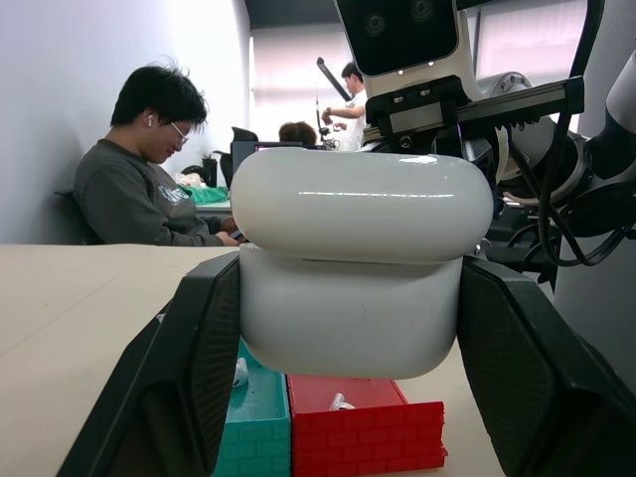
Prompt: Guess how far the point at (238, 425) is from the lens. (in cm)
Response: 17.8 centimeters

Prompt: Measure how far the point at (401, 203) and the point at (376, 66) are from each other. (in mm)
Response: 103 millimeters

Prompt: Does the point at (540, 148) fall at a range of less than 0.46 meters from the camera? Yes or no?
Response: yes

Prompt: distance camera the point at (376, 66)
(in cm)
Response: 15.7 centimeters

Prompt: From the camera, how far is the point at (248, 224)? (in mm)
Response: 81 millimeters

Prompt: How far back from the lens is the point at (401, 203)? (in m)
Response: 0.077 meters

